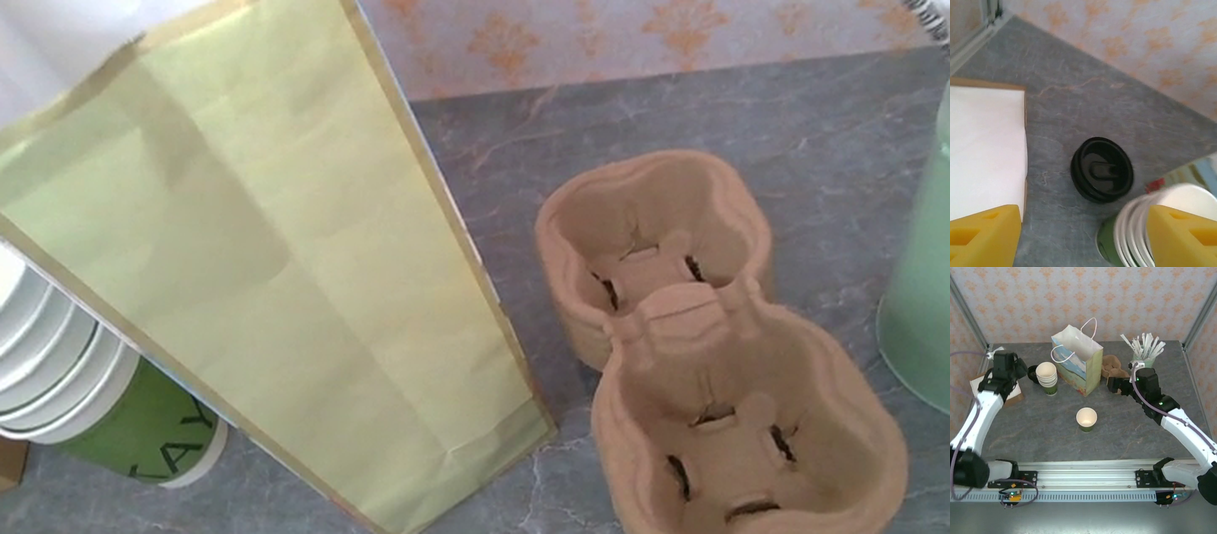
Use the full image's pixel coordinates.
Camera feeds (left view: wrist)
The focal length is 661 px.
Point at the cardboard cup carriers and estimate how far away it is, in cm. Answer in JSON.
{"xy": [726, 442], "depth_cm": 29.0}
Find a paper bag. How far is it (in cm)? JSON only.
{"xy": [267, 257], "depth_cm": 20.3}
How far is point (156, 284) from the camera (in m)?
0.188
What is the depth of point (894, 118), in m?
0.419
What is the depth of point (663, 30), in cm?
48.6
